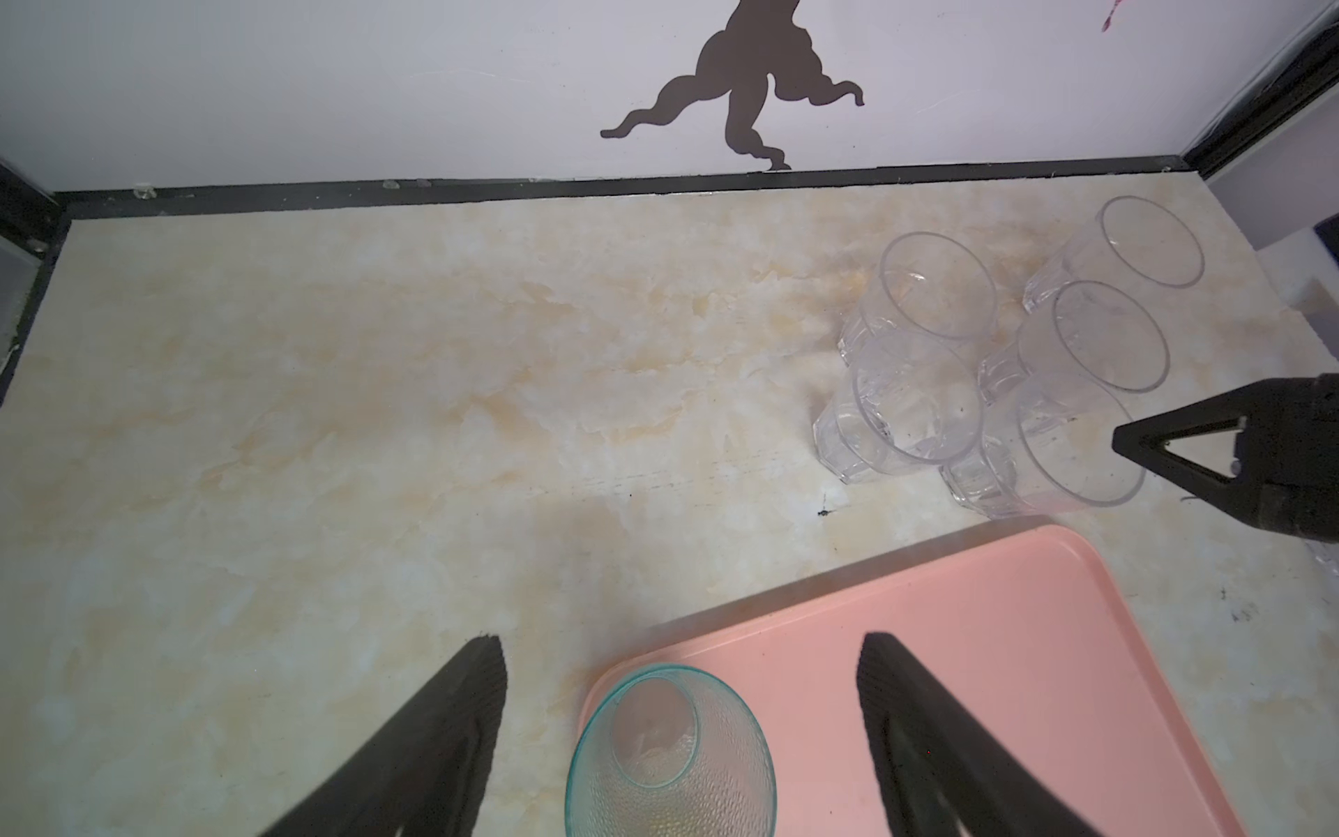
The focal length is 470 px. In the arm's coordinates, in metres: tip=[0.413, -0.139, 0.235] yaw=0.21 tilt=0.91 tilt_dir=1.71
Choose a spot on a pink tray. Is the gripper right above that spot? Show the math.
Pink tray: pixel (1011, 614)
Going straight down, the gripper lands at: (637, 647)
Offset right in the picture ~ 0.261 m
Offset up in the picture ~ 0.017 m
Picture right, in the arm's axes = (cos(yaw), sin(yaw)) = (cos(0.21), sin(0.21)) = (0.978, 0.208)
Picture up, in the arm's axes = (-sin(yaw), cos(yaw)) = (-0.208, 0.978)
Move = offset right * picture right + offset up * picture up = 0.261 * (0.978, 0.208) + 0.017 * (-0.208, 0.978) = (0.252, 0.071) m
Target = tip + move = (0.413, -0.139) + (0.252, 0.071) = (0.665, -0.068) m
Distance to move = sqrt(0.252**2 + 0.071**2) = 0.262 m
Lined up (within 0.02 m)? 0.262 >= 0.02, so no
